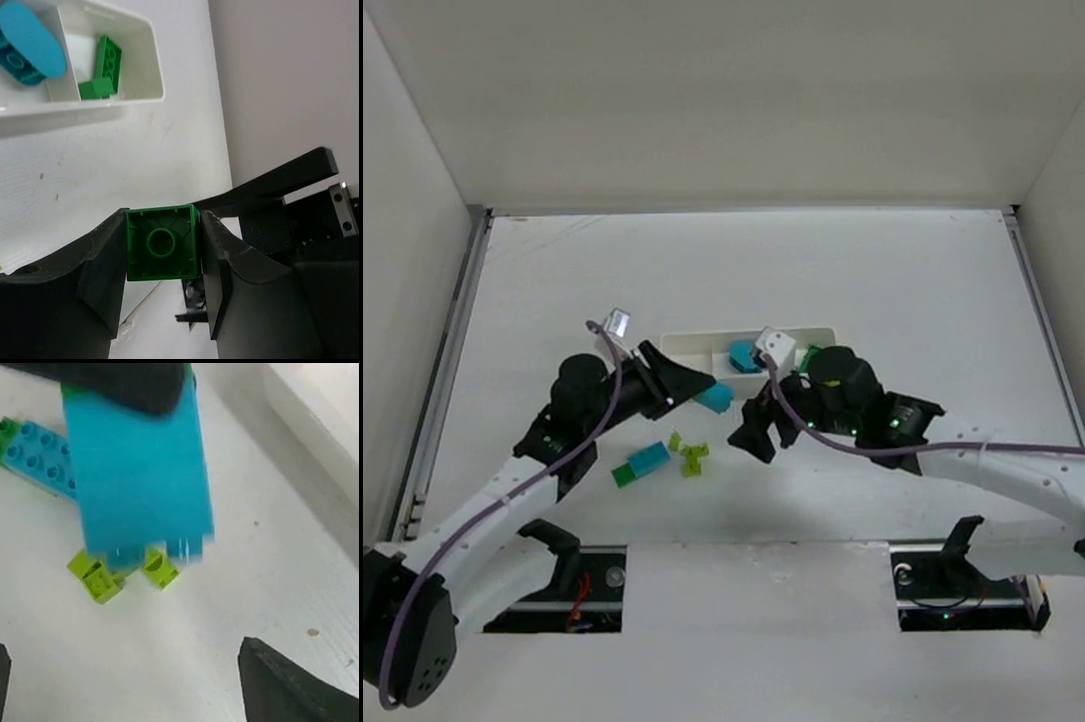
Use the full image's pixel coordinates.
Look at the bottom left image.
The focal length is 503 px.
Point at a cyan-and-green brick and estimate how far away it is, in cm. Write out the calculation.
Location: (32, 449)
Edge pixels: (27, 477), (51, 430)
Span in pixels = sqrt((51 - 27)^2 + (477 - 430)^2) = 53 px
Real span: about 3.2 cm
Depth = focal length * real span / span in pixels = 503 * 3.2 / 53 = 30.4 cm
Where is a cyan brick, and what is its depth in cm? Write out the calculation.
Location: (141, 469)
Edge pixels: (79, 484), (206, 465)
Span in pixels = sqrt((206 - 79)^2 + (484 - 465)^2) = 128 px
Real span: about 3.0 cm
Depth = focal length * real span / span in pixels = 503 * 3.0 / 128 = 11.8 cm
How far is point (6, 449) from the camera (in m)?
0.308
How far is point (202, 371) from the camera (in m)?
0.321
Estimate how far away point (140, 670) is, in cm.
29.4
